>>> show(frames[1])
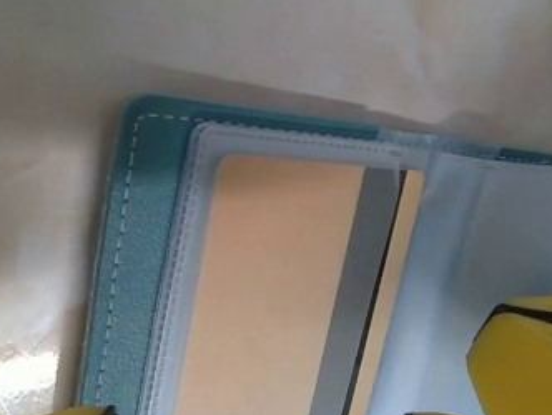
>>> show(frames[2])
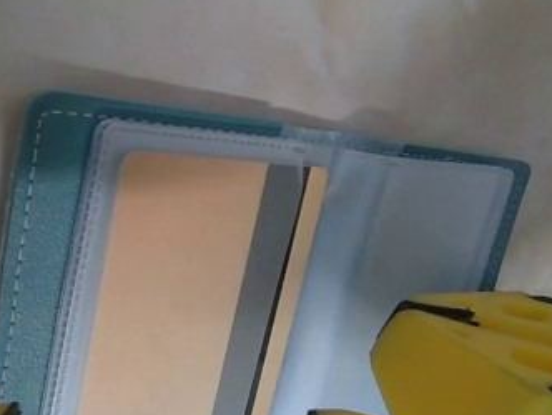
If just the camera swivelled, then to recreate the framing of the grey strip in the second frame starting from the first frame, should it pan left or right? right
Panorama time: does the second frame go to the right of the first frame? yes
